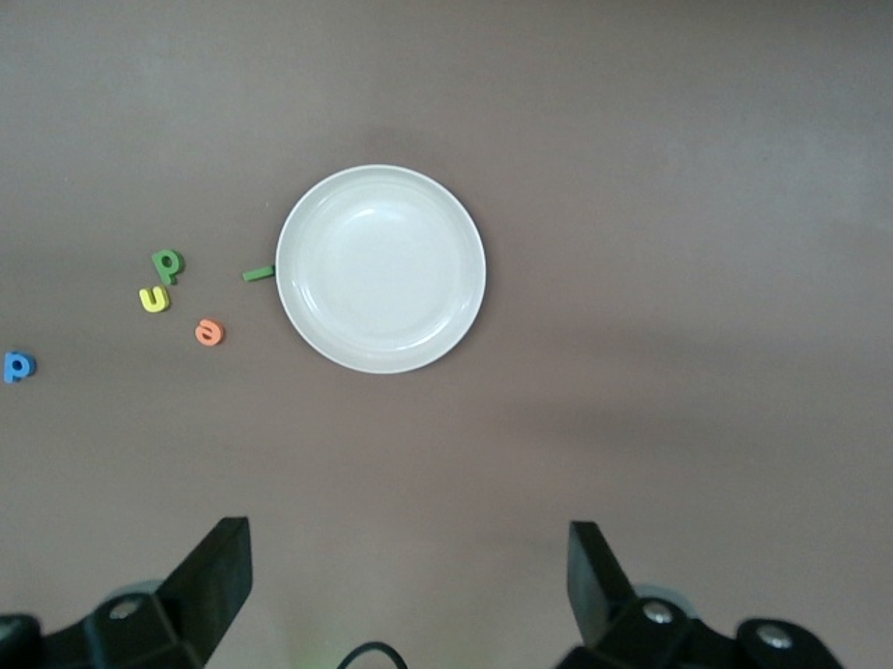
Q1. Is the gripper currently to the right of the beige plate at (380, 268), so that it must move left? (yes/no)
A1. Yes.

Q2. What's the z-distance of the beige plate from the camera? Use millimetres. Leave out the unit.
A2. 529

Q3. What is the vertical displacement of the beige plate from the gripper axis in the tool frame? Use millimetres. Leave out the unit. Use signs: + is up.
A3. 84

